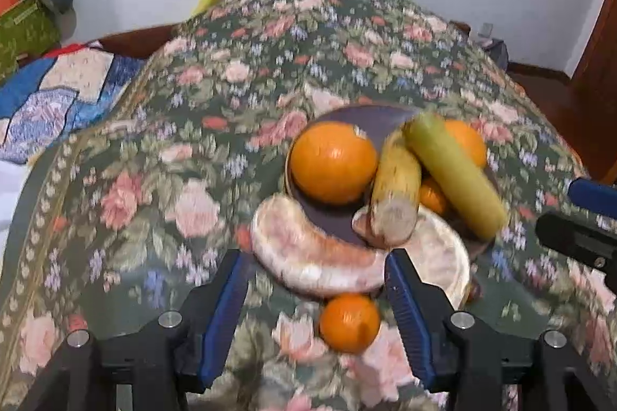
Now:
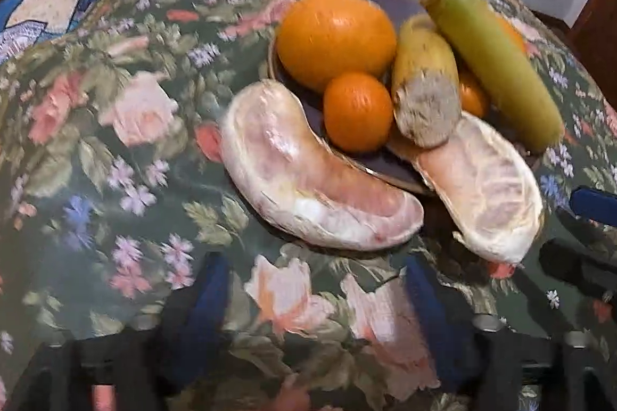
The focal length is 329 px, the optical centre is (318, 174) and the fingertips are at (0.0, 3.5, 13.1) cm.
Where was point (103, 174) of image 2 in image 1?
[171, 256]
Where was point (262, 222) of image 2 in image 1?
[282, 285]
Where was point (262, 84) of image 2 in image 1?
[279, 196]
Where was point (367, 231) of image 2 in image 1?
[352, 279]
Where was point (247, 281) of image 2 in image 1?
[273, 329]
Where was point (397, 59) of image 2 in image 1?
[376, 178]
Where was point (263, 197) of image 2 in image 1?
[281, 270]
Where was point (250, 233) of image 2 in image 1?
[274, 298]
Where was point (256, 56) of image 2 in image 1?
[276, 169]
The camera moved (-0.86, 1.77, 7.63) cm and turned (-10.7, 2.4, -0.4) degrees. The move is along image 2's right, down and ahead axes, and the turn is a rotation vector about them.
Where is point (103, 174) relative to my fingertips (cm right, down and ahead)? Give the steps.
Match in image 1: (171, 256)
Lens distortion: too large to triangulate
Depth by eye: about 13.1 cm
Right of the camera: about -10.1 cm
Down from the camera: about 0.0 cm
Offset = (right, down, depth) - fingertips = (-10.1, 0.0, 13.1) - (0.0, 3.5, 13.1) = (-10.1, -3.5, 0.0) cm
If I closed now, would that point be between the fingertips? no
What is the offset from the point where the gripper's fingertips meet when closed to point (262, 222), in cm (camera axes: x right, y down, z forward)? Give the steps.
Match in image 1: (282, 285)
Lens distortion: small
Corrected for the turn = (282, 285) rotated by (10.7, -2.4, 0.4) degrees = (269, 220)
Parallax in x = 269 - 262 = 7 px, too small to triangulate
Depth by eye: about 14.2 cm
Right of the camera = (x - centre x) * depth / focal length = (262 - 318) * 14.2 / 329 = -2.4 cm
Down from the camera = (y - centre y) * depth / focal length = (222 - 174) * 14.2 / 329 = 2.1 cm
Offset = (right, down, depth) - fingertips = (-2.4, 2.1, 14.2) - (0.0, 3.5, 13.1) = (-2.4, -1.4, 1.1) cm
If I closed now, would that point be between the fingertips? maybe
